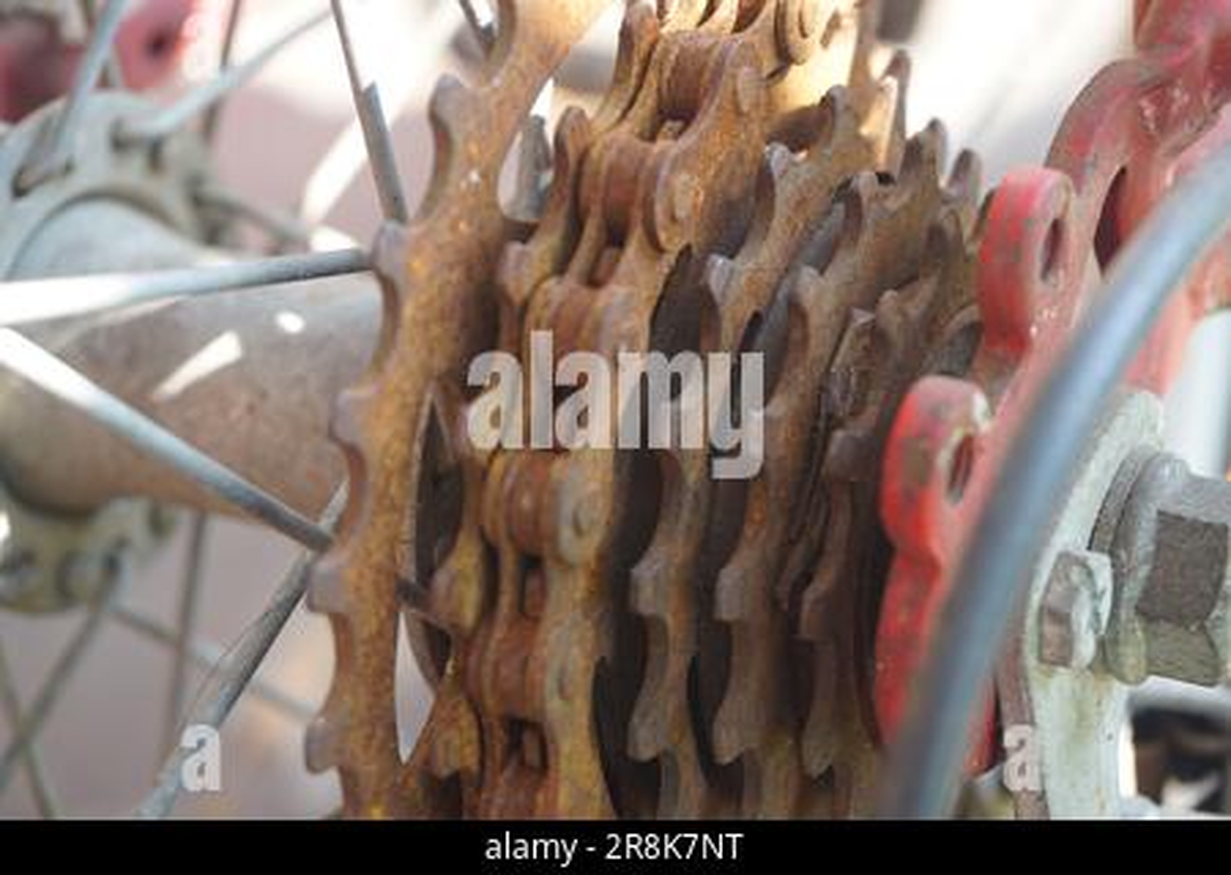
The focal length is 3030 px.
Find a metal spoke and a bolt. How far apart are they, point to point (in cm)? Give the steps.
Metal spoke: at (239, 668), depth ~ 25.2 cm
Bolt: at (1076, 608), depth ~ 23.4 cm
Offset across the image ~ 6.7 cm
Depth offset = 25.2 - 23.4 = 1.8 cm
Total distance = sqrt(offset across the image**2 + depth offset**2) = sqrt(6.7**2 + 1.8**2) = 6.9 cm
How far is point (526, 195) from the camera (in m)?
0.25
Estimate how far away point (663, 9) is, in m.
0.25
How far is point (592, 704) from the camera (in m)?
0.24
